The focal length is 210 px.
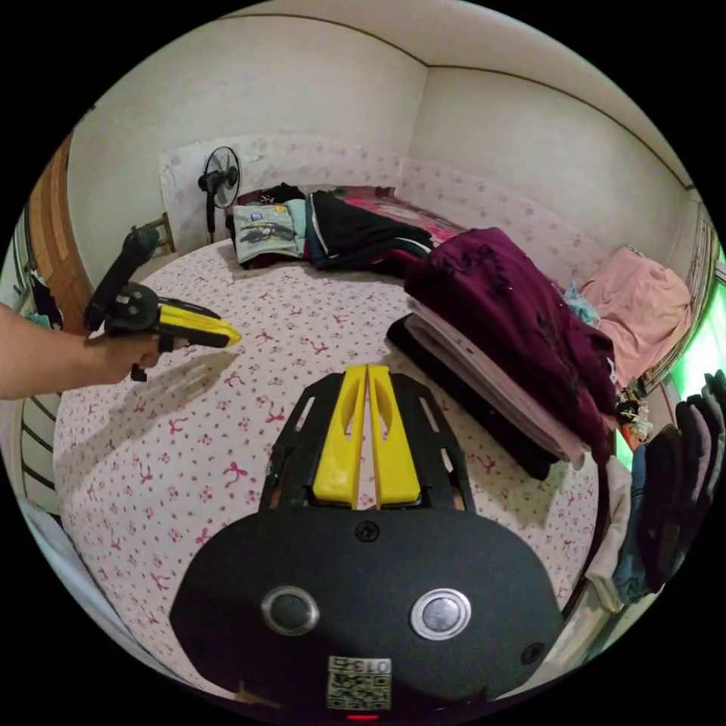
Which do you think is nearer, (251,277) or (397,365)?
(397,365)

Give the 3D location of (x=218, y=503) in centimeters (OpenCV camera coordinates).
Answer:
(-17.7, 16.4, 18.9)

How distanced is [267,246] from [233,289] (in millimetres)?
142

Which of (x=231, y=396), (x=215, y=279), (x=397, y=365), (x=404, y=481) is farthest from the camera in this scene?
(x=215, y=279)

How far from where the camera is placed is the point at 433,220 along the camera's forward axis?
1775mm

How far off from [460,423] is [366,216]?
0.57m

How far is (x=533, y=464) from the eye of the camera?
25.8 cm

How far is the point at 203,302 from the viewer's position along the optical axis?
396 millimetres

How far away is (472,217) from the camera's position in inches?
72.46

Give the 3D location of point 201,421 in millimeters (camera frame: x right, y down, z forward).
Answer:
(-235, 77, 246)

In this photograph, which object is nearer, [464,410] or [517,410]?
[517,410]

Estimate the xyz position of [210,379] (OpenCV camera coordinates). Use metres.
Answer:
(-0.250, 0.018, 0.290)

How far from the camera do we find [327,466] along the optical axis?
67 millimetres

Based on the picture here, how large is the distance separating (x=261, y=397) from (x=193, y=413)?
11.1 cm

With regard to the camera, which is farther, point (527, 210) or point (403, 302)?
point (527, 210)

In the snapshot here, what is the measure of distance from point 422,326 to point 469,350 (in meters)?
0.09

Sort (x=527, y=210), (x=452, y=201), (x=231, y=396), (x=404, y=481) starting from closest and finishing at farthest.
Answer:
(x=404, y=481) → (x=231, y=396) → (x=527, y=210) → (x=452, y=201)

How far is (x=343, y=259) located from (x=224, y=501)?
546mm

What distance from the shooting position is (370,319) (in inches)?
17.19

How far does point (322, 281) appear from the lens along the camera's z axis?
502mm

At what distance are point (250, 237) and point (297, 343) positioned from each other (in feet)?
1.20

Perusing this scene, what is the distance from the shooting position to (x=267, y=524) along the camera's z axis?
0.144 ft

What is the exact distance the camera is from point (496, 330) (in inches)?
8.45
